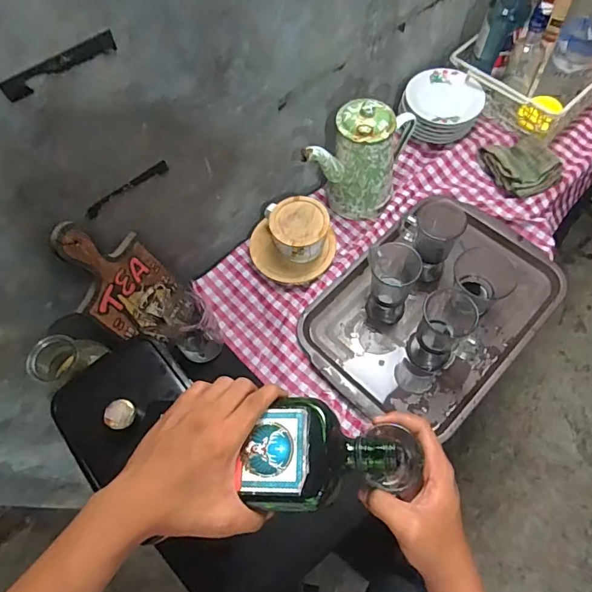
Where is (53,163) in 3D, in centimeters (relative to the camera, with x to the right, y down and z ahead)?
(-28.1, -15.4, 52.0)

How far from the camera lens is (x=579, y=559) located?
1.23 meters

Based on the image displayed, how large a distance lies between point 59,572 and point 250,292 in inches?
22.23

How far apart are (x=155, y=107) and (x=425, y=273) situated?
0.53 meters

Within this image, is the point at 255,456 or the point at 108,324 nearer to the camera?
the point at 255,456

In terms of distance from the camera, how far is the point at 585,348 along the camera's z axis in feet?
4.96

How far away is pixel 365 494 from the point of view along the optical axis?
387mm

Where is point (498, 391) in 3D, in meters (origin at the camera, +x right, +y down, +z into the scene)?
(0.658, 0.312, 1.456)

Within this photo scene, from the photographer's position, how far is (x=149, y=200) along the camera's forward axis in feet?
2.16

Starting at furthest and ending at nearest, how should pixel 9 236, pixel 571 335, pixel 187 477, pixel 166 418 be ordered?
pixel 571 335 → pixel 9 236 → pixel 166 418 → pixel 187 477

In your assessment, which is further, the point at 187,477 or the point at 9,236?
the point at 9,236

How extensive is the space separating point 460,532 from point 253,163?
2.032ft

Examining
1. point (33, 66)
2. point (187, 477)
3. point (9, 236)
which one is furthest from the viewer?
point (9, 236)

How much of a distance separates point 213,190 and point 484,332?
52.1 centimetres

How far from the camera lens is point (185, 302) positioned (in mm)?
775

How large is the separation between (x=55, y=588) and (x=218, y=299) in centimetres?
55.5

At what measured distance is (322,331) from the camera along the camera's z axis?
2.567 feet

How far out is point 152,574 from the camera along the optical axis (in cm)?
116.3

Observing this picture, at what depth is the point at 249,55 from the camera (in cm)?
60.8

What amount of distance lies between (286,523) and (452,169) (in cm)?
72.0

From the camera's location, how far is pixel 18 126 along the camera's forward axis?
462mm

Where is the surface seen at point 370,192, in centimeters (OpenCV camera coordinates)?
(13.9, -19.2, 83.2)

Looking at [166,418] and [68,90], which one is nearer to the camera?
[166,418]
